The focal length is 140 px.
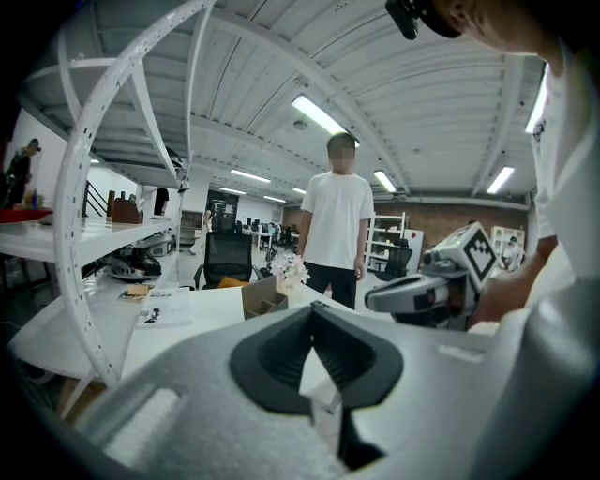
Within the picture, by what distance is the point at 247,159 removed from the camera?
3570 millimetres

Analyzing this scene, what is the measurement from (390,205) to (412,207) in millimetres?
746

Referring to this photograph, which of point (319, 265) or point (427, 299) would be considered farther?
point (319, 265)

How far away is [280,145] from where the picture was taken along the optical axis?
2.824 meters

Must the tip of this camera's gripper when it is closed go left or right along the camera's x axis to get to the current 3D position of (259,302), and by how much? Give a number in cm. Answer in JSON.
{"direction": "left", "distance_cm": 15.6}

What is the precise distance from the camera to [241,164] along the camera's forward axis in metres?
3.895

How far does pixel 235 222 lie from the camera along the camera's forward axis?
17.432ft

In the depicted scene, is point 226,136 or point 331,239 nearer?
point 331,239

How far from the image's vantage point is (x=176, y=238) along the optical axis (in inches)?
60.08

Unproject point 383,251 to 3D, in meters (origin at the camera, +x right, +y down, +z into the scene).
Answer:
(2.509, 0.444, 4.214)

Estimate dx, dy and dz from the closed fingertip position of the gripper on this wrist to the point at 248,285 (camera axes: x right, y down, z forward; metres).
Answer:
(-0.173, 0.085, 0.272)

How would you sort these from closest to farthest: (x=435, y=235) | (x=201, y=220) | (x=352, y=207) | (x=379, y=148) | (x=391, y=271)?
(x=352, y=207)
(x=379, y=148)
(x=391, y=271)
(x=435, y=235)
(x=201, y=220)

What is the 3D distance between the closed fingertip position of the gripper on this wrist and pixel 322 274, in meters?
0.900

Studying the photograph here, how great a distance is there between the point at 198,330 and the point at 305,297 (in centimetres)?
48.7

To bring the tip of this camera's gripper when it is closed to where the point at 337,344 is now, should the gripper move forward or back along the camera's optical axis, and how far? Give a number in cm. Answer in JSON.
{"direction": "back", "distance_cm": 3.7}

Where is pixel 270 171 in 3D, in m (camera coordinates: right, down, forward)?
(-1.158, -2.190, 4.293)

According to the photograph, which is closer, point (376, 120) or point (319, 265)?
point (319, 265)

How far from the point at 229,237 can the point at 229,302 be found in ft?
3.468

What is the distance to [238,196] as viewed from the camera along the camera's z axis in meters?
5.312

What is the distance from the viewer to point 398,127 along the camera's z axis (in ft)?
5.465

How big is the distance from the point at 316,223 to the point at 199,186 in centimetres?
536.7

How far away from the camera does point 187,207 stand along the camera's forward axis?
407.6cm

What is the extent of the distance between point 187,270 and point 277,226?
349.2cm

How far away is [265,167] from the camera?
4035mm

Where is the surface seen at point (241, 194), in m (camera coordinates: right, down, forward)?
(-2.535, -1.713, 5.147)

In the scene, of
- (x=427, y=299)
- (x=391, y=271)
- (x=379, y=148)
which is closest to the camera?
(x=427, y=299)

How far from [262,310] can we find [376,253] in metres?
4.632
